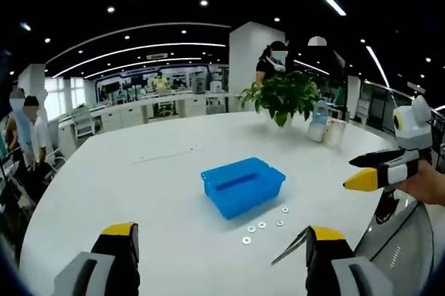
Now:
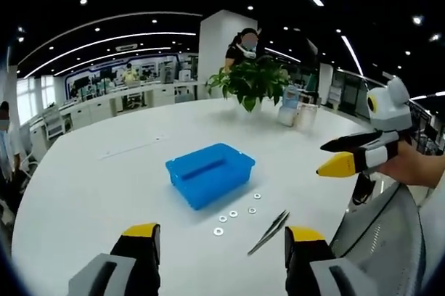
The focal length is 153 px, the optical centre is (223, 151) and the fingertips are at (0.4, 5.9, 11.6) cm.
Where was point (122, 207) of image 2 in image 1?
[153, 211]
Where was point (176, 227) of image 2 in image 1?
[207, 234]
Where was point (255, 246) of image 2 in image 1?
[279, 256]
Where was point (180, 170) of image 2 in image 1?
[214, 181]
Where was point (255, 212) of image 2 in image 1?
[282, 224]
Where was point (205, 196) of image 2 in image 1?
[236, 207]
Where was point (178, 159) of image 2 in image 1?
[213, 171]
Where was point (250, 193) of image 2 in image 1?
[279, 206]
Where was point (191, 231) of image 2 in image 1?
[221, 239]
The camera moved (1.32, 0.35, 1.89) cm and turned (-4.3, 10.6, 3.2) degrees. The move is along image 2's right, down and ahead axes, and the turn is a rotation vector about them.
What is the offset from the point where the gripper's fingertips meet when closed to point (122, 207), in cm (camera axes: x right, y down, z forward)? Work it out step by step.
Same point in image 1: (153, 211)
Lens distortion: too large to triangulate
Estimated depth ≈ 25.9 cm
Right of the camera ≈ -21.6 cm
Down from the camera ≈ 11.9 cm
From the fingertips = (right, down, depth) - fingertips = (-21.6, 11.9, 25.9) - (0.4, 5.9, 11.6) = (-22.0, 6.0, 14.3) cm
Is that point where the fingertips would close? no
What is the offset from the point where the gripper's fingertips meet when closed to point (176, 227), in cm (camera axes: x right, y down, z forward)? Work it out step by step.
Same point in image 1: (207, 234)
Lens distortion: too large to triangulate
Estimated depth ≈ 24.1 cm
Right of the camera ≈ -8.4 cm
Down from the camera ≈ 13.6 cm
From the fingertips = (right, down, depth) - fingertips = (-8.4, 13.6, 24.1) - (0.4, 5.9, 11.6) = (-8.8, 7.7, 12.5) cm
Is that point where the fingertips would close? no
